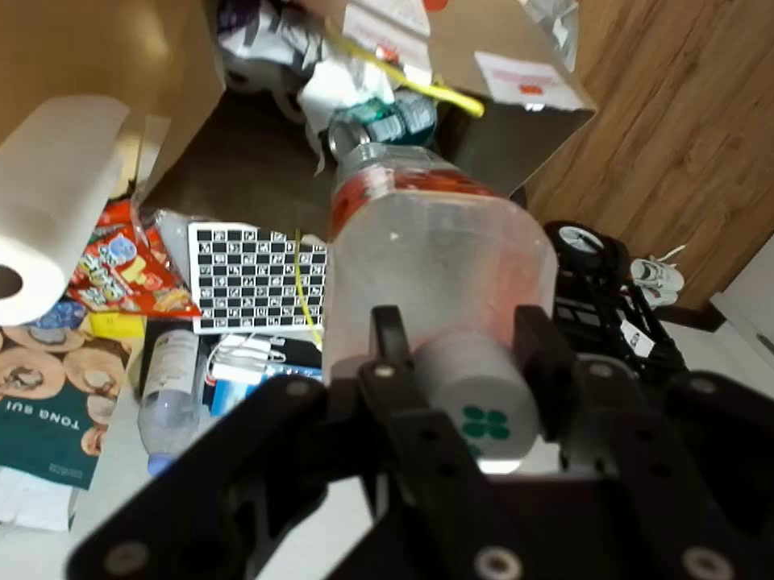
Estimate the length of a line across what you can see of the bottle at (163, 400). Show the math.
Actual span ≈ 8.2 cm
Edge pixels: (142, 396), (201, 408)
Span in pixels = √((201 − 142)² + (408 − 396)²) = 60 px
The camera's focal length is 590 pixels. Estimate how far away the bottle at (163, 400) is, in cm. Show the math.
Depth = focal length × actual span ÷ span in pixels = 590 × 8.2 ÷ 60 = 80.6 cm
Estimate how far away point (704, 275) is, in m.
2.05
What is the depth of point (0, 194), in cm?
53.4
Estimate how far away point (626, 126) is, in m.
1.68
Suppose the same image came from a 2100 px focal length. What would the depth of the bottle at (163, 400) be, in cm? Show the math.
Depth = focal length × actual span ÷ span in pixels = 2100 × 8.2 ÷ 60 = 287.0 cm
